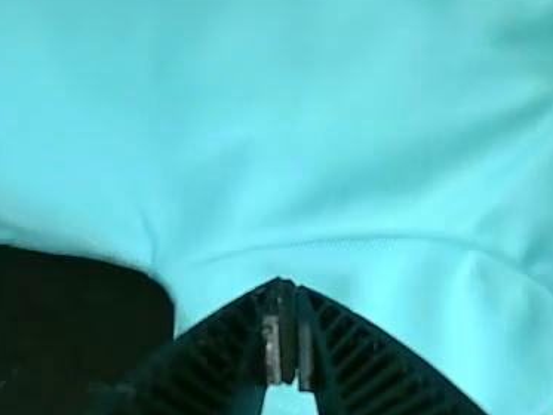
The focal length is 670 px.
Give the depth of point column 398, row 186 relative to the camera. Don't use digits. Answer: eight inches
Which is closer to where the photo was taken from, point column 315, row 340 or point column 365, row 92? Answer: point column 315, row 340
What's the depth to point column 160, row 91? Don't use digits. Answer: eight inches
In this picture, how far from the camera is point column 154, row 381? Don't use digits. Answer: four inches
